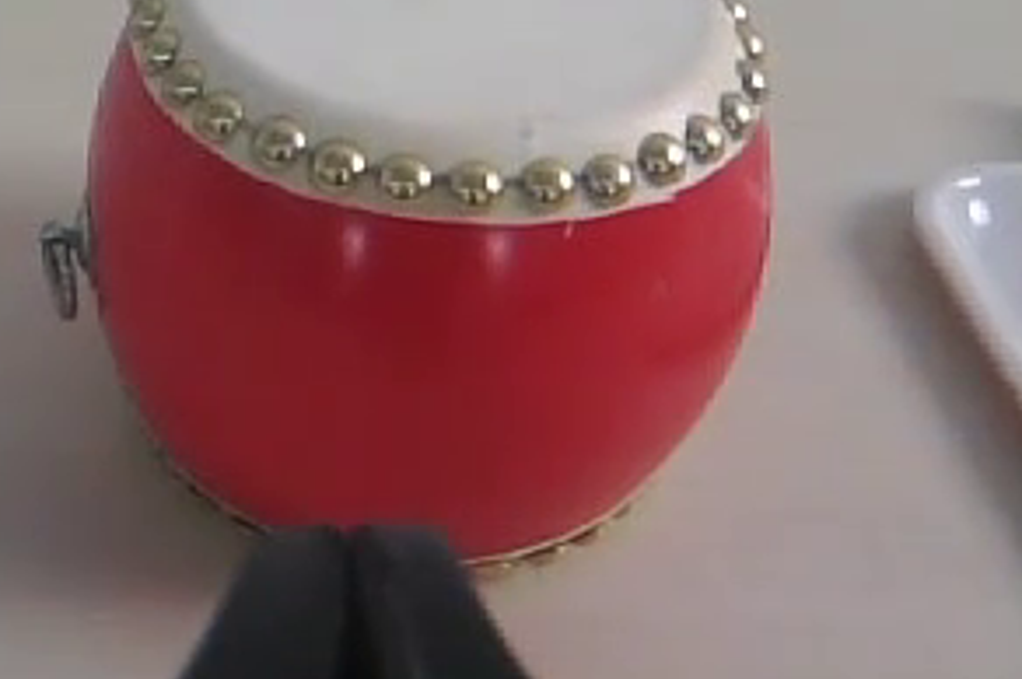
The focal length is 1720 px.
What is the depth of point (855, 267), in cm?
44.2
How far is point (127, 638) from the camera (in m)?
0.33
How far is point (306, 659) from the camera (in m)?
0.10
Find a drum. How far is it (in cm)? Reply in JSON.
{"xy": [428, 229], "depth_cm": 28.6}
